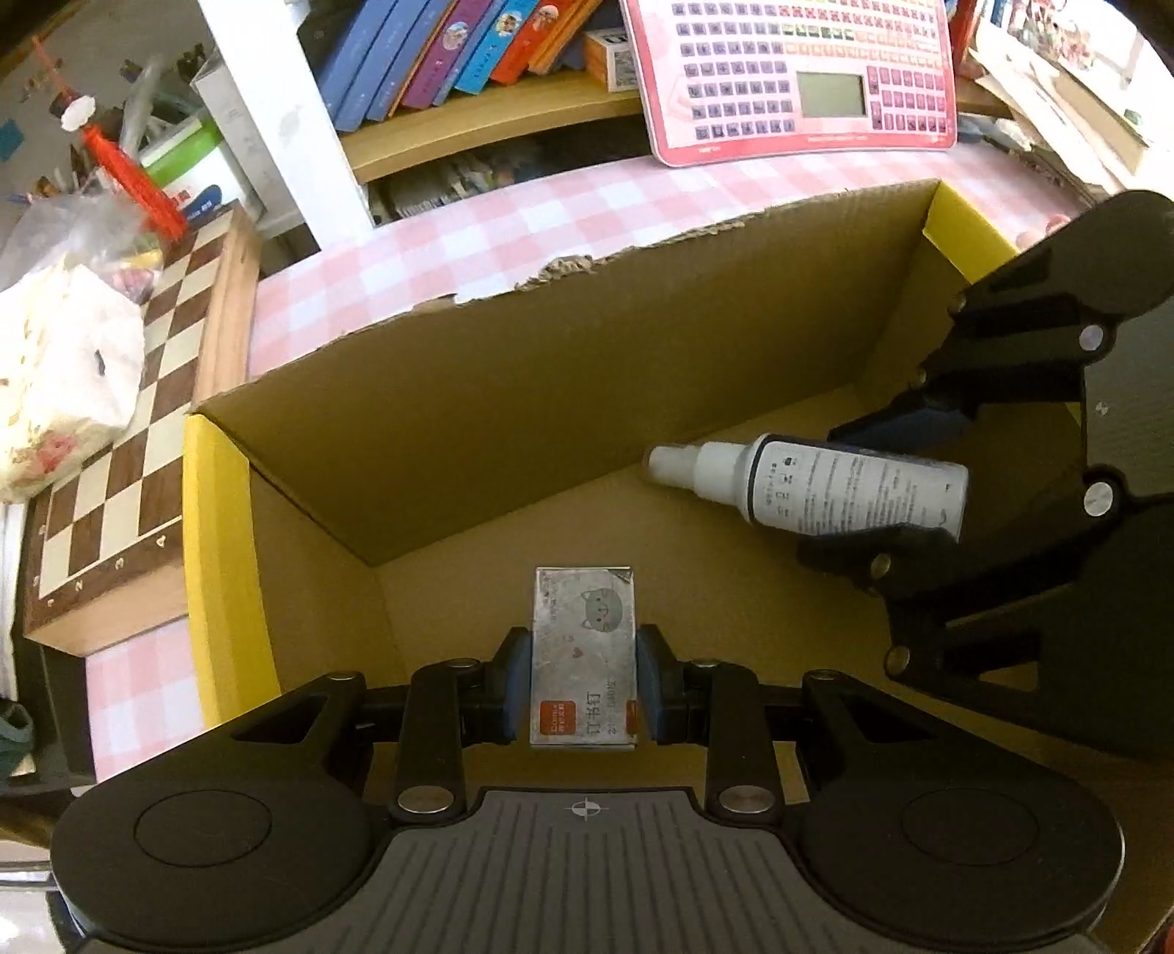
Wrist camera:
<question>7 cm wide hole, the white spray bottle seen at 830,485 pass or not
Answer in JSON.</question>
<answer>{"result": true}</answer>
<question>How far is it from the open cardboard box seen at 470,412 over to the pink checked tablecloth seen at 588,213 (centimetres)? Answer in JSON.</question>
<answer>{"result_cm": 21.5}</answer>
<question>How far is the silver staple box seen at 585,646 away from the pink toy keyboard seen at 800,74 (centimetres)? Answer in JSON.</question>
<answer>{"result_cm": 41.0}</answer>
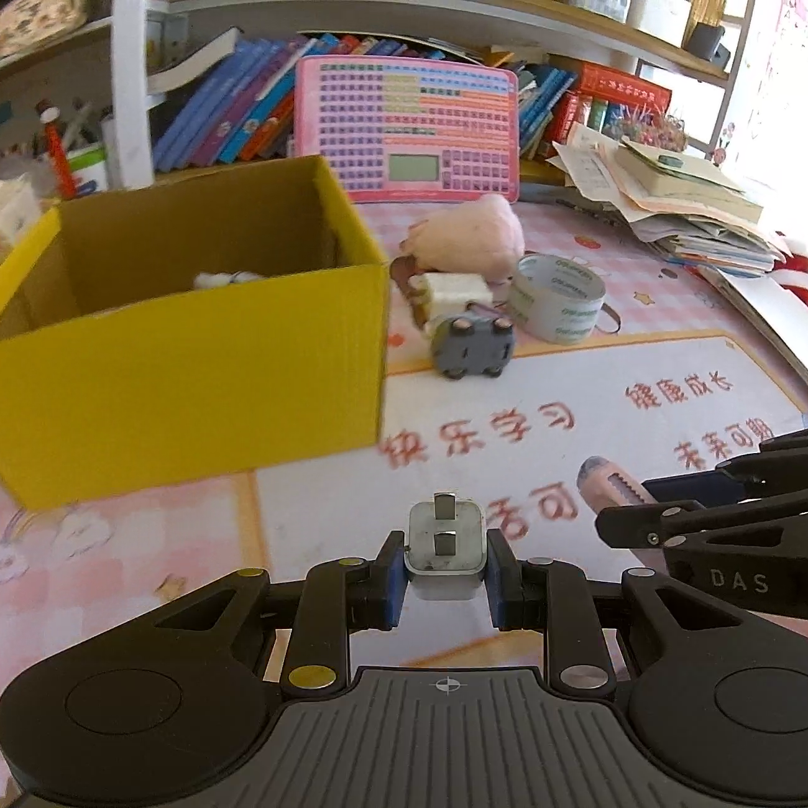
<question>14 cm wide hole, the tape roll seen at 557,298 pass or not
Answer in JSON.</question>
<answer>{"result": true}</answer>
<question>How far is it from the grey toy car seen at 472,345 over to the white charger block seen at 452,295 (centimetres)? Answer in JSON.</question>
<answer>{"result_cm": 7.2}</answer>
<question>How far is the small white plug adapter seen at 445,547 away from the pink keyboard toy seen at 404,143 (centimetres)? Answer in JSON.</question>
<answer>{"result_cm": 57.8}</answer>
